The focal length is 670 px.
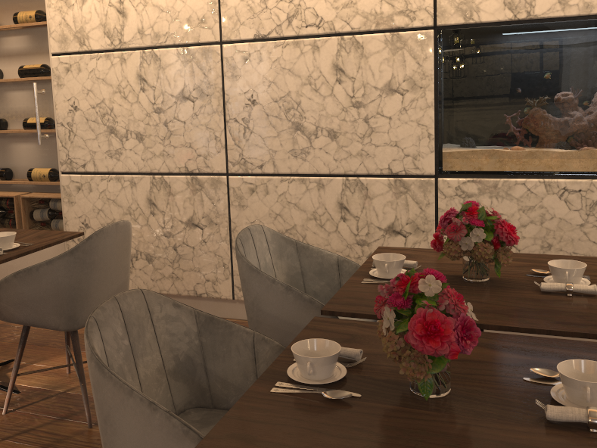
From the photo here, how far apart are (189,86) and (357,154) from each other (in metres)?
1.12

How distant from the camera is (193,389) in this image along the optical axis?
6.86 ft

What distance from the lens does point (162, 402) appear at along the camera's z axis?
1995 mm

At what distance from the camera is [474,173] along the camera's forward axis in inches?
142

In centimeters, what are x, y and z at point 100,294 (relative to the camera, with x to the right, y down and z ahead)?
(-88, 31, 297)

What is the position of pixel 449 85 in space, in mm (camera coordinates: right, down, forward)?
(802, -738, 3558)

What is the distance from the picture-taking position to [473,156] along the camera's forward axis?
359 centimetres

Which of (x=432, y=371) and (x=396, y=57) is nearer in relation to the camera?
(x=432, y=371)

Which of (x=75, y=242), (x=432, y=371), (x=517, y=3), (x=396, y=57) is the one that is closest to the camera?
(x=432, y=371)

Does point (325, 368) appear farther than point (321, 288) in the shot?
No

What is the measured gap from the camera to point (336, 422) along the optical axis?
57.7 inches

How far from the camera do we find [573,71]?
3358 mm

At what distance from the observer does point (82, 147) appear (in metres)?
4.36

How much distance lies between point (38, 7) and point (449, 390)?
3.88 metres

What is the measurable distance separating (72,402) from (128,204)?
4.95ft

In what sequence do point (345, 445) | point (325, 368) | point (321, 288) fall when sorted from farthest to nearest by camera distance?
point (321, 288)
point (325, 368)
point (345, 445)

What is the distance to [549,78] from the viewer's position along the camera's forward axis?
11.1ft

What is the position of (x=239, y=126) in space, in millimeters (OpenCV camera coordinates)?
(-353, -586, 3968)

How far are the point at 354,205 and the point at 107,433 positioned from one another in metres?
2.38

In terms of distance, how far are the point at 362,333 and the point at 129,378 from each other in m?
0.67

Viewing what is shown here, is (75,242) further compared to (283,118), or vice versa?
(75,242)

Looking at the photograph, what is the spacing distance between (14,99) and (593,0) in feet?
11.9

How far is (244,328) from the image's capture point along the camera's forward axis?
2.06m
